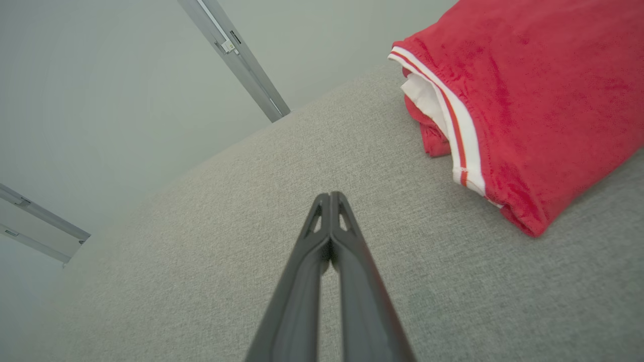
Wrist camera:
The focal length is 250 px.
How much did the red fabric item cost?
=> Can't tell from the photo
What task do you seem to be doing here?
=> Probably picking up or folding the cloth
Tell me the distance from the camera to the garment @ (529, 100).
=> about 15.0 centimetres
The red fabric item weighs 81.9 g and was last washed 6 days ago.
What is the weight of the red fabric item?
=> The red fabric item weighs 81.9 g.
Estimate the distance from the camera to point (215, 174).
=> about 39.7 centimetres
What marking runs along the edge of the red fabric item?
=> A white band with a red stripe
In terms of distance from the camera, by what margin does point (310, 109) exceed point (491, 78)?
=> about 21.6 centimetres
